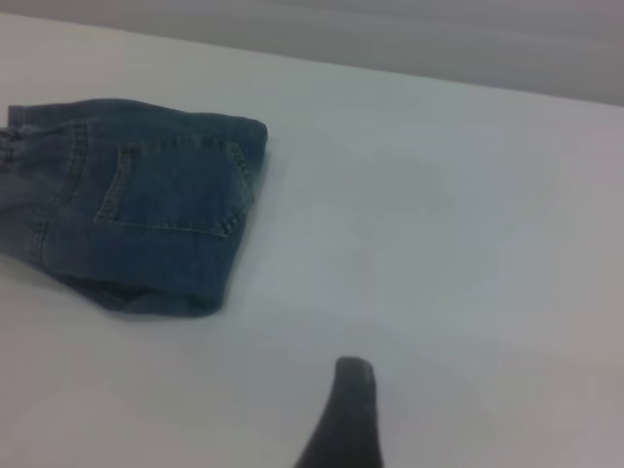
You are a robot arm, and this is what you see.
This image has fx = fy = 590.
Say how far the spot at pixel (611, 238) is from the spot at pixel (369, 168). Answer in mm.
About 241 mm.
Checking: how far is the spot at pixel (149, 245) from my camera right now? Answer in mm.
About 482 mm.
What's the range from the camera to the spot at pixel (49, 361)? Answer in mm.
About 461 mm.
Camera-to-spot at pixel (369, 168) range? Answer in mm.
About 623 mm.
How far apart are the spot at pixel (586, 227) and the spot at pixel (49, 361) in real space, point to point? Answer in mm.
About 491 mm.
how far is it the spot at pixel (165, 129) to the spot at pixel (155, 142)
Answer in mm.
About 23 mm.
